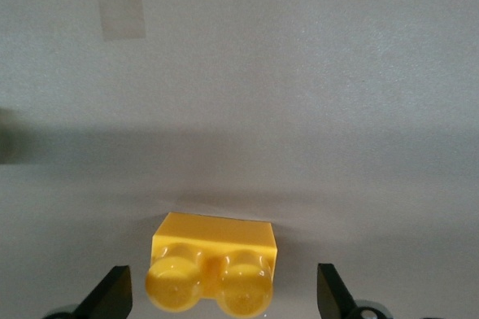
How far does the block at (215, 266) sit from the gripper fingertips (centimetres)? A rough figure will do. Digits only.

1

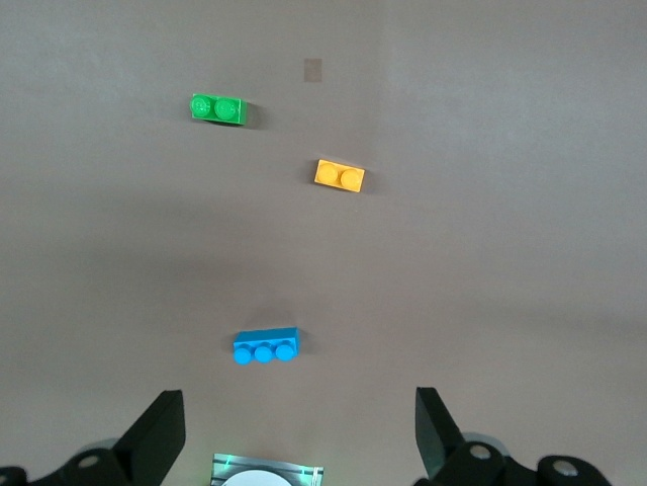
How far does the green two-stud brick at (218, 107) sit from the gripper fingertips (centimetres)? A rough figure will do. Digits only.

43

